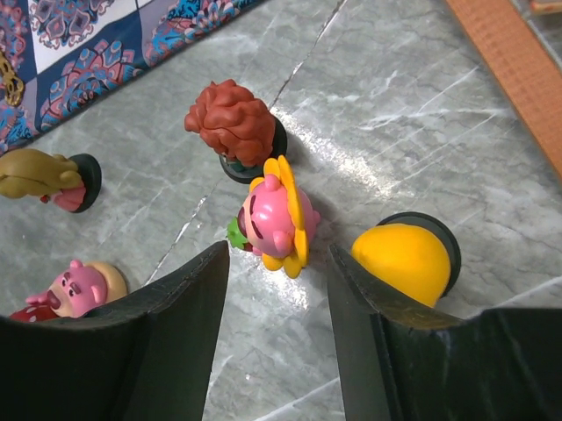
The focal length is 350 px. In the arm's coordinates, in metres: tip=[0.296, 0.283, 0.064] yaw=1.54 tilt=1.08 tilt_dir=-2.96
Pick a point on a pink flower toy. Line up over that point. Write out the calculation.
Pink flower toy: at (274, 227)
Spot straight below the gripper: (276, 251)
Error right in the picture ≈ 0.002 m
Error up in the picture ≈ 0.010 m
Picture right, in the arm's axes = (cos(yaw), sin(yaw)) = (cos(1.54), sin(1.54)) = (0.031, 1.000)
Picture up, in the arm's axes = (-sin(yaw), cos(yaw)) = (-1.000, 0.031)
Move = error right × picture right + error up × picture up = 0.002 × (0.031, 1.000) + 0.010 × (-1.000, 0.031) = (-0.010, 0.002) m
Goal = tip + move = (0.296, 0.283) + (-0.010, 0.002) = (0.286, 0.285) m
Length of the move = √((-0.010)² + 0.002²) = 0.010 m
Lined up already (within 0.02 m)? 0.010 < 0.02, so yes
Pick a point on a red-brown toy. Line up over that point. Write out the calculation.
Red-brown toy: at (233, 122)
Spot straight below the gripper: (276, 251)
Error right in the picture ≈ -0.020 m
Error up in the picture ≈ 0.059 m
Picture right, in the arm's axes = (cos(yaw), sin(yaw)) = (cos(1.54), sin(1.54)) = (0.031, 1.000)
Picture up, in the arm's axes = (-sin(yaw), cos(yaw)) = (-1.000, 0.031)
Move = error right × picture right + error up × picture up = -0.020 × (0.031, 1.000) + 0.059 × (-1.000, 0.031) = (-0.060, -0.018) m
Goal = tip + move = (0.296, 0.283) + (-0.060, -0.018) = (0.236, 0.265) m
Length of the move = √((-0.060)² + (-0.018)²) = 0.063 m
Lined up already (within 0.02 m)? 0.063 ≥ 0.02, so no
